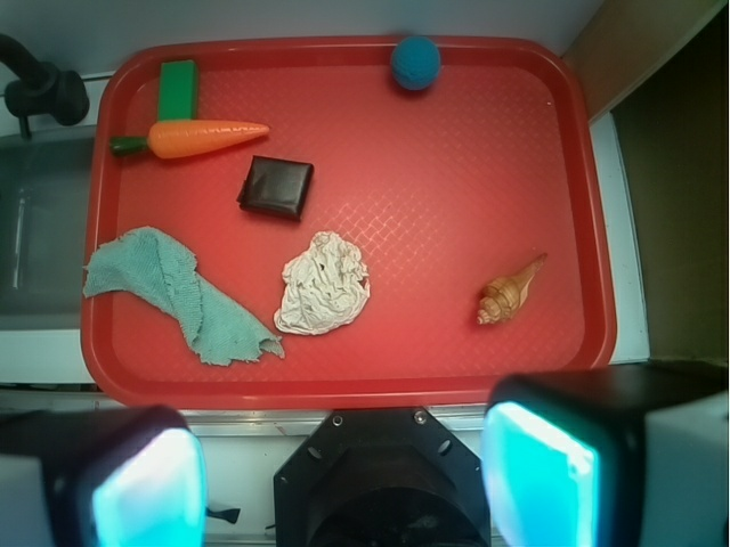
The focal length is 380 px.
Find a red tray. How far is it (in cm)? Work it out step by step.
Pixel: (456, 376)
Edges: (88, 228), (601, 216)
Span in the image = √((601 − 88)² + (228 − 216)²) = 513 px
True span ≈ 40.2 cm
Distance from the camera = focal length × true span / span in the image = 380 × 40.2 / 513 = 29.8 cm
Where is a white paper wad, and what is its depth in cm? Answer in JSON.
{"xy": [324, 283], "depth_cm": 26.9}
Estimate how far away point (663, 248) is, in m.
0.280
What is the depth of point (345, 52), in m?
0.312
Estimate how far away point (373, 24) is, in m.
0.303
